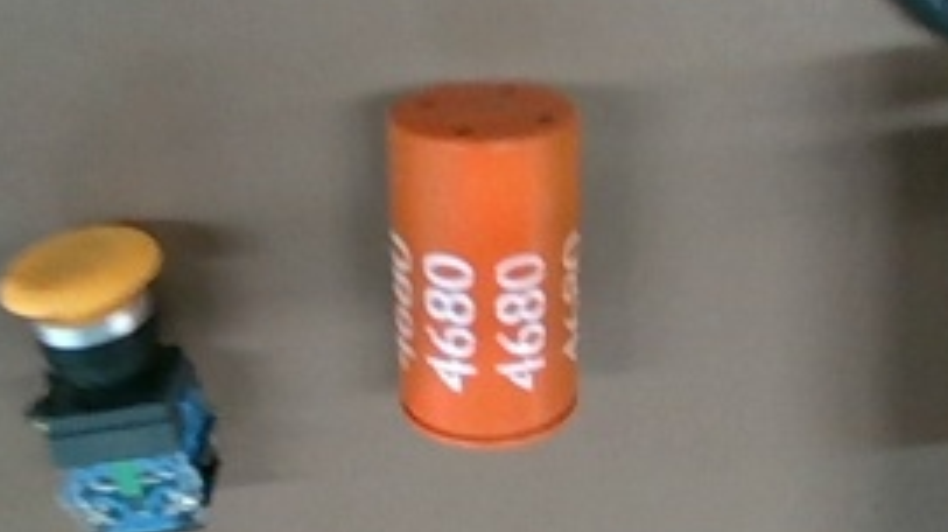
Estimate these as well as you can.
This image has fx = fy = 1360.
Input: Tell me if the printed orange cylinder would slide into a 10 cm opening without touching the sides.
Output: yes
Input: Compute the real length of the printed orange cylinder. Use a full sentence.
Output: In the real world, the longest dimension of the printed orange cylinder is about 8.7 cm.
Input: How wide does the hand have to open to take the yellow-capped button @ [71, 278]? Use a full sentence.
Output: Width-wise, the yellow-capped button @ [71, 278] comes in at 3.8 cm.
